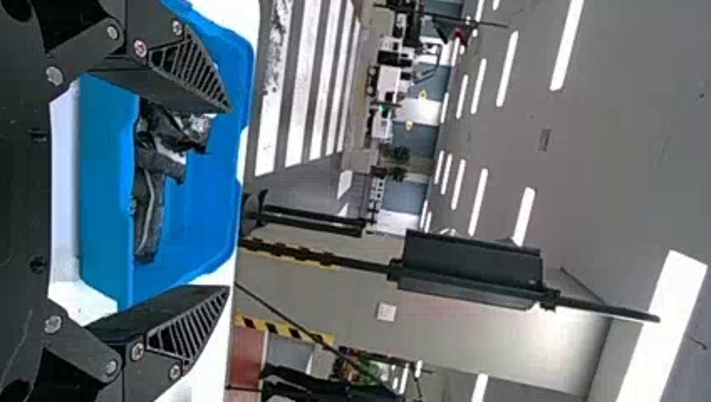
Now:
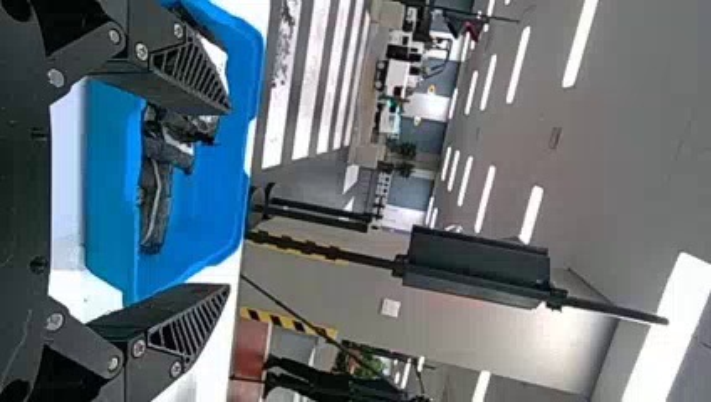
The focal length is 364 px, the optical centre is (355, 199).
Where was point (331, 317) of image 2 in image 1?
[327, 324]
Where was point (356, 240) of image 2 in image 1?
[349, 245]
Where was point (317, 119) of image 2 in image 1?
[310, 126]
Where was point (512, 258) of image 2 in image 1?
[505, 260]
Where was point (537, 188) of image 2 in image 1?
[529, 190]
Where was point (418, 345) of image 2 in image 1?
[414, 349]
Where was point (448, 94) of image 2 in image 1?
[439, 99]
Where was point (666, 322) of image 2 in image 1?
[658, 320]
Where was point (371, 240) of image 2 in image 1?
[365, 245]
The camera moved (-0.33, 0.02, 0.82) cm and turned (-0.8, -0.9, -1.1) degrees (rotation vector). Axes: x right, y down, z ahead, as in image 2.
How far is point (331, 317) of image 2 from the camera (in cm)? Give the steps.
Same point in image 1: (327, 324)
Lens distortion: small
Corrected for the turn = (327, 324) rotated by (0.8, 0.9, 1.1) degrees = (331, 318)
Shift in y = 318 − 317 = 1 px, too small to triangulate
Depth ≈ 280.5 cm
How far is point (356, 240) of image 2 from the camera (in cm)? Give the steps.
Same point in image 1: (349, 245)
Lens distortion: small
Corrected for the turn = (349, 245) rotated by (0.8, 0.9, 1.1) degrees = (354, 240)
Shift in x = 354 − 356 = -2 px, too small to triangulate
Depth ≈ 298.7 cm
